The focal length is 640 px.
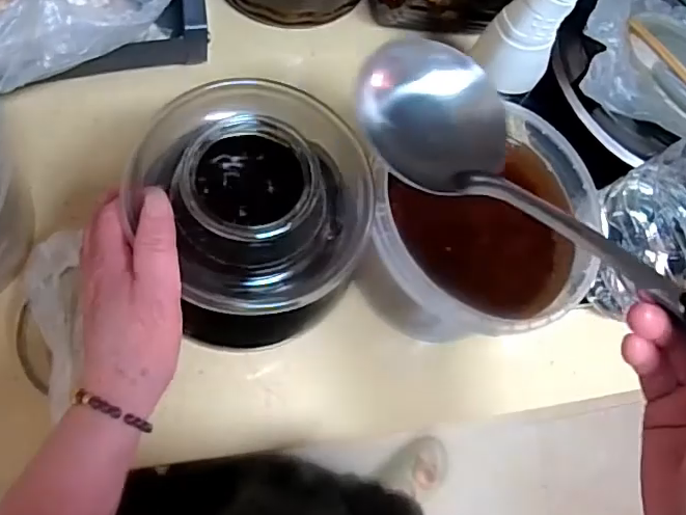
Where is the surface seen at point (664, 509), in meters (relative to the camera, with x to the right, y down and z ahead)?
(0.149, 0.106, 0.248)

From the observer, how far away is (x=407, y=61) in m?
0.338

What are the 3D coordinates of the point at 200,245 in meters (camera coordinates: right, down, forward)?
(-0.080, -0.008, 0.358)

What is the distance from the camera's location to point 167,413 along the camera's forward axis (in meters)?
0.485

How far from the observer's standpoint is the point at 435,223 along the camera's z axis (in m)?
0.501

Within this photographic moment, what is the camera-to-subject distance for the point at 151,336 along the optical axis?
12.22 inches

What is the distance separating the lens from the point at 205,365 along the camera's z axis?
49.7 cm

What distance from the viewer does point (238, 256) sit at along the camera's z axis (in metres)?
0.367

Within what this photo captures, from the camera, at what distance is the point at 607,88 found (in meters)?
0.546

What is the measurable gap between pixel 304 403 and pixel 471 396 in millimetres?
144

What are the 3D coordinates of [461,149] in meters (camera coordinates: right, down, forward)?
(0.065, -0.060, 0.347)

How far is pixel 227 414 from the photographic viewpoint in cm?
49.7

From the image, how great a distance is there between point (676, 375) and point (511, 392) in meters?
0.279

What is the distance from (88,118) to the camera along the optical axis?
1.818 feet
